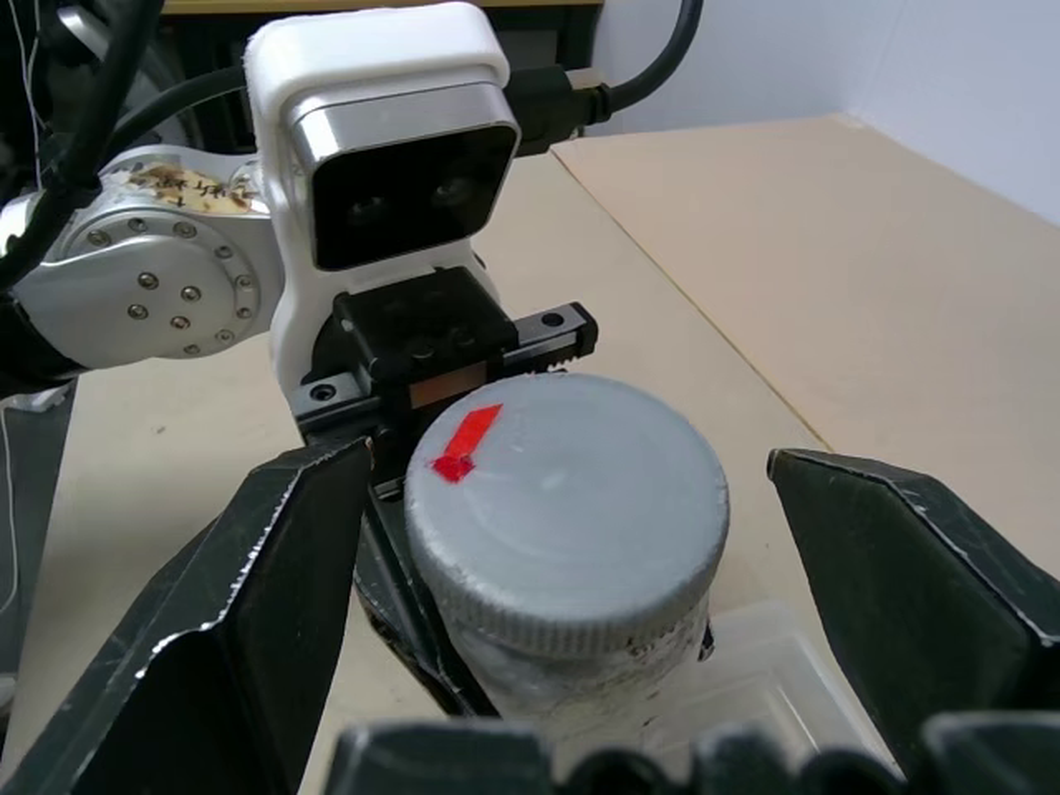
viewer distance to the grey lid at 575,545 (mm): 86
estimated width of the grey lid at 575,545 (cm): 4
